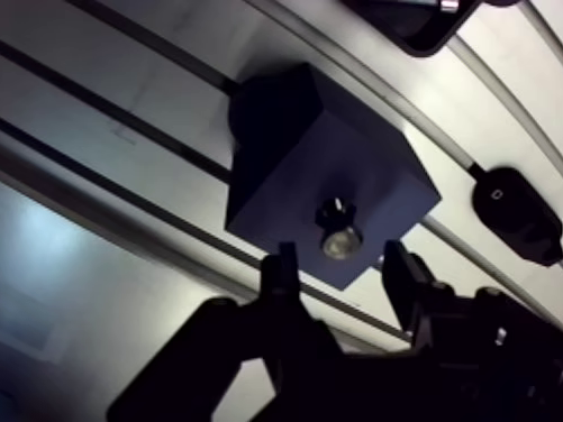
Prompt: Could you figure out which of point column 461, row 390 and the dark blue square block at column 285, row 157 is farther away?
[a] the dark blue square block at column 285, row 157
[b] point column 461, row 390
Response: [a]

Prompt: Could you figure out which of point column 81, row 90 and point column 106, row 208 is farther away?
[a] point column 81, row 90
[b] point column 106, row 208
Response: [b]

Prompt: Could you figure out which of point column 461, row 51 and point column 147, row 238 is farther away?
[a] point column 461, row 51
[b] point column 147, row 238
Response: [b]

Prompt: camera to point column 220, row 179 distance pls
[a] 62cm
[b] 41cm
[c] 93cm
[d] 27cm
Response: [d]

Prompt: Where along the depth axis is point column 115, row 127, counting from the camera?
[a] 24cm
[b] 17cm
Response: [a]

